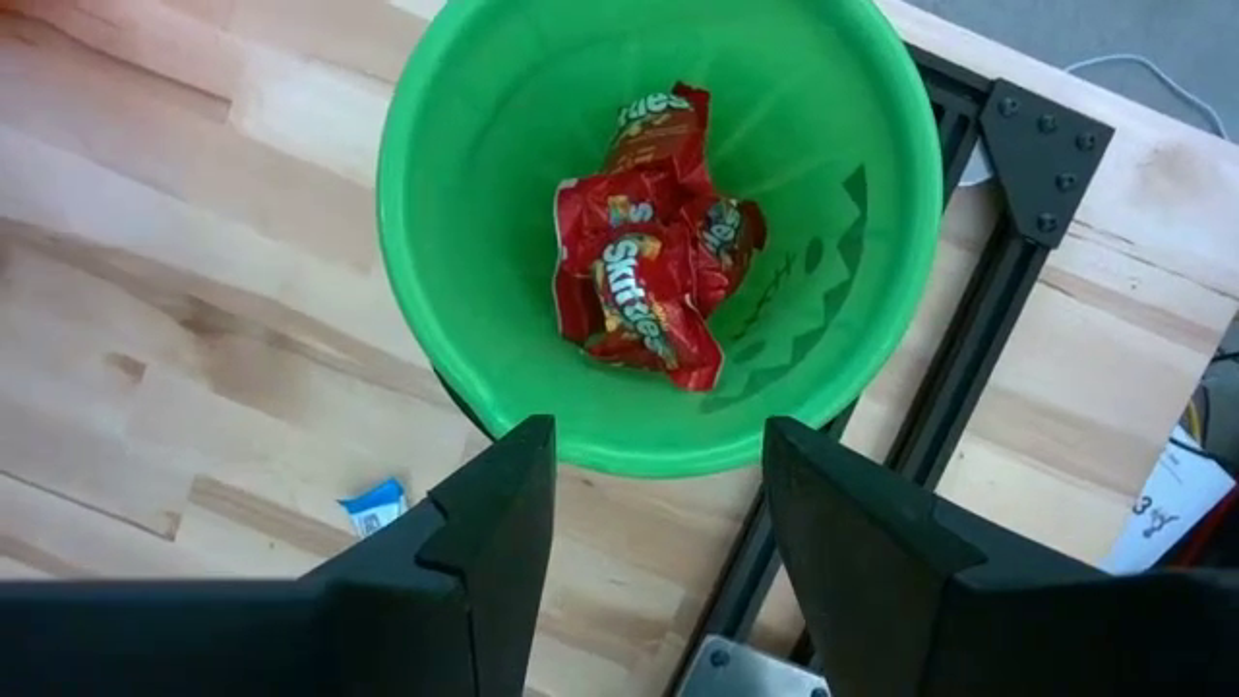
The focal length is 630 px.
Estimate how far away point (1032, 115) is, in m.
0.287
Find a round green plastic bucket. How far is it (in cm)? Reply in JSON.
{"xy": [527, 68], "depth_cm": 22.3}
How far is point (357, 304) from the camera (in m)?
0.325
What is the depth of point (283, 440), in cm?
33.3
